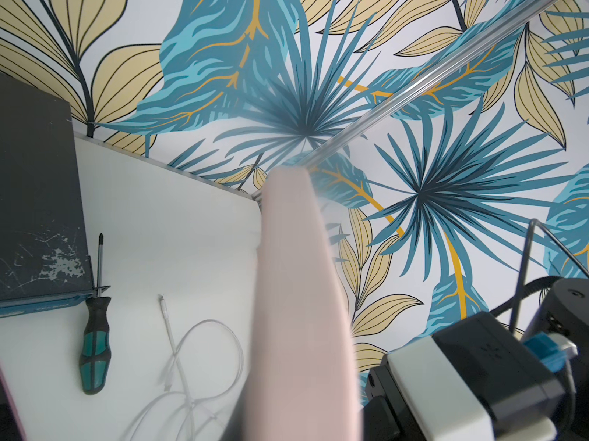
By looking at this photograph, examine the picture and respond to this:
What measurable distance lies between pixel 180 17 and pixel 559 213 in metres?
0.81

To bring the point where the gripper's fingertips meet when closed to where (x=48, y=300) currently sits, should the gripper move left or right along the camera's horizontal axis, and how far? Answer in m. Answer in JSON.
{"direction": "left", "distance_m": 0.264}

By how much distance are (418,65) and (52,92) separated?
0.79 m

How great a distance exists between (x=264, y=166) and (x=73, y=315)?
58.9 centimetres

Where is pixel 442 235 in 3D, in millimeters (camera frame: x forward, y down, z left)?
(659, 37, -377)

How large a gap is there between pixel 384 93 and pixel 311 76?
273 mm

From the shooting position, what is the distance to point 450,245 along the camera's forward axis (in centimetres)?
64.8

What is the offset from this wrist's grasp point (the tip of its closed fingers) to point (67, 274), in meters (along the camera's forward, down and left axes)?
(0.176, 0.008, 0.257)

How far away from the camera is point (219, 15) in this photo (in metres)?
0.37

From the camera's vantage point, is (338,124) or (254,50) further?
(338,124)

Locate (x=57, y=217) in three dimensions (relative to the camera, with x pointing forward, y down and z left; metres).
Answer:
(0.285, -0.004, 0.289)

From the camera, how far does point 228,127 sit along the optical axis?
574 millimetres

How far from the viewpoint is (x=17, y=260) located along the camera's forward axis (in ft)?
0.78

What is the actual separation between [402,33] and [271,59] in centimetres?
30.9

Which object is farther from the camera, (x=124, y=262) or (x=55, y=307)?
(x=124, y=262)

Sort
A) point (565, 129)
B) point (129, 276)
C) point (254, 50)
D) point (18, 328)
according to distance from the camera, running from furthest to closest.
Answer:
point (565, 129) → point (254, 50) → point (129, 276) → point (18, 328)

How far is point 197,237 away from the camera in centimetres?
54.3

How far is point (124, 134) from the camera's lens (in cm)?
46.7

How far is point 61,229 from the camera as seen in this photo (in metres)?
0.28

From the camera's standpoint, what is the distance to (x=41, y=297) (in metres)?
0.24

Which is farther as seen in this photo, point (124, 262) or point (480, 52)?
point (480, 52)

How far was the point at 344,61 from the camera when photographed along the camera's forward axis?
0.56 meters

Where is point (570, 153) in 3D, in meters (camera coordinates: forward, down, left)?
(0.572, -0.136, -0.598)

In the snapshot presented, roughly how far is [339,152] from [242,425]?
2.646 feet

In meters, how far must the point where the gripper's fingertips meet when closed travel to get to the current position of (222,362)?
0.43

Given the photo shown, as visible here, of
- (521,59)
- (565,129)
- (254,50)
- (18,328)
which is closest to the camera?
(18,328)

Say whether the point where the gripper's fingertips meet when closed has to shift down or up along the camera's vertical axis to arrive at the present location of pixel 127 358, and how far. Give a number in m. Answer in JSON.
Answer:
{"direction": "down", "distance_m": 0.124}
